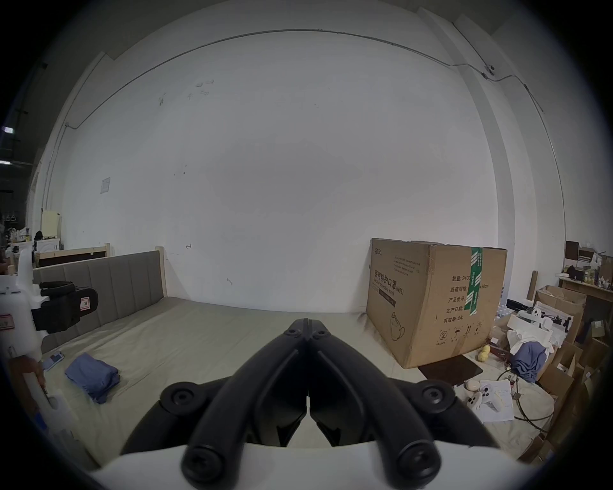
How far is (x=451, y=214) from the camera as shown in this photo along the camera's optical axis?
1094 millimetres

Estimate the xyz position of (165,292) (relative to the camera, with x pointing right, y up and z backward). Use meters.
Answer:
(-1.105, -0.366, -1.118)

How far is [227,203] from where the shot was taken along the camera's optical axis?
110.8 centimetres

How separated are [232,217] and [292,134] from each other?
2.240ft

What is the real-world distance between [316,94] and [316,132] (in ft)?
1.172

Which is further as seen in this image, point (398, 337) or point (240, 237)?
point (240, 237)

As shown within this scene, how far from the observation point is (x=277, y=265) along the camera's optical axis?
1131mm

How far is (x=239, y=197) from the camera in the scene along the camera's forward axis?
3.625 feet

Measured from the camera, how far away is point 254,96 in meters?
1.050

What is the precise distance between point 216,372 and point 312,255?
2.710 ft

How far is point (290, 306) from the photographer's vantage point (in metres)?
1.146

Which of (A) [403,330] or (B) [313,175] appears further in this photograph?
(B) [313,175]

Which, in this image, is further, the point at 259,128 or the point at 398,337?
the point at 259,128

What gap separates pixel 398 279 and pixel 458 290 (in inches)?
10.54

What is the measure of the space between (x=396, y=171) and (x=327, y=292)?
0.942 metres

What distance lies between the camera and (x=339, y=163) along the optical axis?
1.085m

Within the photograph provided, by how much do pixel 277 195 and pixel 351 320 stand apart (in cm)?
89.0

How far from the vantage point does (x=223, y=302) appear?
3.766ft

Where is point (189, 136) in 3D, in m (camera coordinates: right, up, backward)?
(-0.920, 0.863, -1.071)

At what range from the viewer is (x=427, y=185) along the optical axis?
1082mm

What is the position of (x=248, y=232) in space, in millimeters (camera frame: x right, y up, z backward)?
(-369, 85, -1120)
